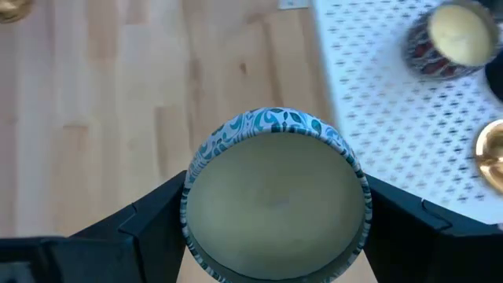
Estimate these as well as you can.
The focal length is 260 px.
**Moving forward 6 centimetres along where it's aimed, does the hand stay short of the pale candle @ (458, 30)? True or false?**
true

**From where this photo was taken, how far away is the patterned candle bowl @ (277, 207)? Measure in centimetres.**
It's about 9 centimetres away.

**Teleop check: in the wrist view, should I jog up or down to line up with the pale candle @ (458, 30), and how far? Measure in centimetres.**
7 centimetres up.

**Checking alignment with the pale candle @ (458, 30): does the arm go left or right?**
Confirmed: right.

